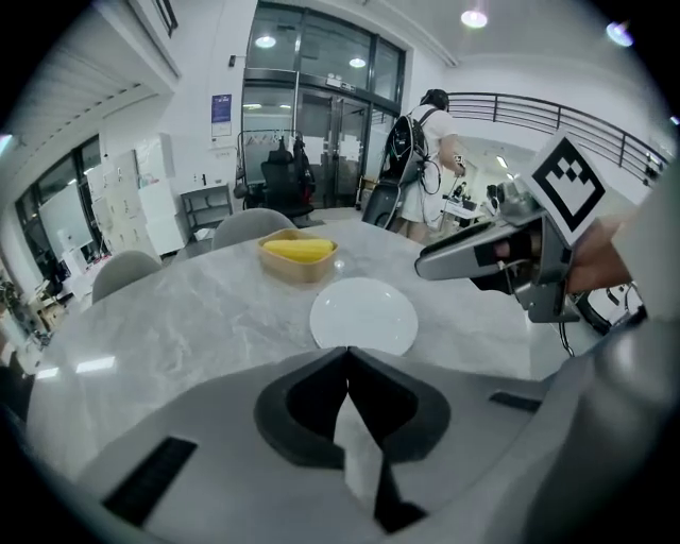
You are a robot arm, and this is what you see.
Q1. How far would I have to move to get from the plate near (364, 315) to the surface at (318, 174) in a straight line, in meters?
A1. Approximately 3.613 m

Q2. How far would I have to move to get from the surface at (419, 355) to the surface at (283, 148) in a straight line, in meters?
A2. Approximately 3.051 m

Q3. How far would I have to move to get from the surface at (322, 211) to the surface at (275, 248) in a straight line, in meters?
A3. Approximately 3.334 m

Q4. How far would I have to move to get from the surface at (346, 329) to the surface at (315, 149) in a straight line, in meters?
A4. Approximately 3.674 m

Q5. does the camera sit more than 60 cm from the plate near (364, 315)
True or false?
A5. False

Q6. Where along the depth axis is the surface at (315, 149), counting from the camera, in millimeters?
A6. Approximately 2787 mm

